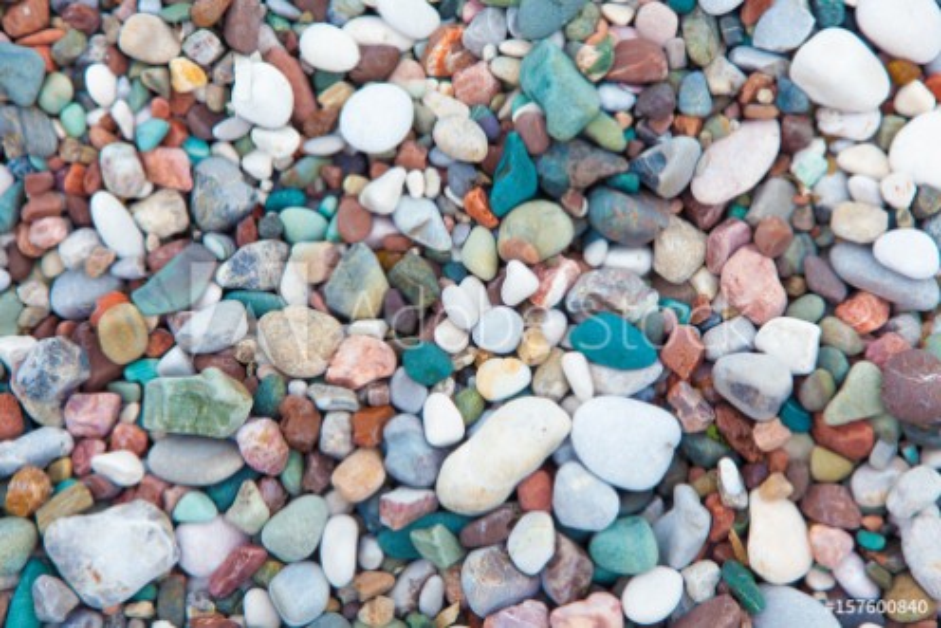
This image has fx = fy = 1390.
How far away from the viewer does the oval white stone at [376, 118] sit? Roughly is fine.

About 47 centimetres.

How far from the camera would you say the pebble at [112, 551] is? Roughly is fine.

About 44 centimetres.

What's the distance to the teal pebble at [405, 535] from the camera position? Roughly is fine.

About 46 centimetres.

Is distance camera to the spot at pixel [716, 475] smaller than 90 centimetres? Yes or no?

Yes.

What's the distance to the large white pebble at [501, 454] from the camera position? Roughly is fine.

About 45 centimetres.

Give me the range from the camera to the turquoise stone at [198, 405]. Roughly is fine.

About 45 centimetres.

